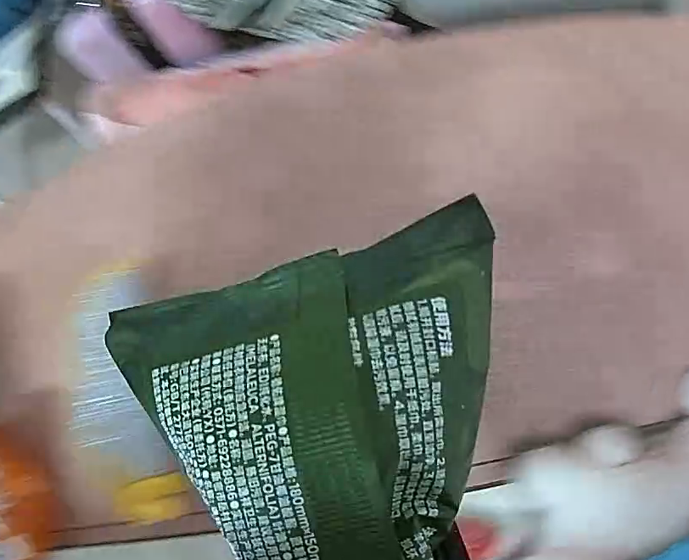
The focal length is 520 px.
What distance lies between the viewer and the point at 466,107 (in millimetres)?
270

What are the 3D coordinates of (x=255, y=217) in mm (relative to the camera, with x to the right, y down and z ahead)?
(-47, -34, 276)

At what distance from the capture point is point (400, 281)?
0.088 metres

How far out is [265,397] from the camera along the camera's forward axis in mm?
83

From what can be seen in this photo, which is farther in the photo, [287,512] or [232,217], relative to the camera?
[232,217]

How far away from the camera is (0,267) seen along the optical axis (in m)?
0.315

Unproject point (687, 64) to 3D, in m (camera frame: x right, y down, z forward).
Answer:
(0.206, -0.147, 0.255)

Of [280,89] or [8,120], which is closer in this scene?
[280,89]

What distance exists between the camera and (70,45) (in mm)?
741

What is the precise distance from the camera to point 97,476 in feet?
0.843

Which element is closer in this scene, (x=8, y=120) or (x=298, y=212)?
(x=298, y=212)

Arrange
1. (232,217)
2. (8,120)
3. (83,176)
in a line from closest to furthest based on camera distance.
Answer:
(232,217) < (83,176) < (8,120)

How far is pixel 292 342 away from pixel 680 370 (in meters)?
0.211

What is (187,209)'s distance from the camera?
288mm

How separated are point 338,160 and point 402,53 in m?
0.082

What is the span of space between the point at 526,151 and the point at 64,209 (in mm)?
282

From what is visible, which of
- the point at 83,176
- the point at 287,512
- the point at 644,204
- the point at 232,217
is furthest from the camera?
the point at 83,176

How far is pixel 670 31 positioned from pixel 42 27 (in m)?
1.020

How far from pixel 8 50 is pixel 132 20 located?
0.305 metres

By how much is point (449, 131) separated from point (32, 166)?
4.752 feet

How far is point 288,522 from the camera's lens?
77 mm

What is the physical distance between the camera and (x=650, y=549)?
7.43 inches

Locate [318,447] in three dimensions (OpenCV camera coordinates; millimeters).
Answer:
(-4, 26, 78)
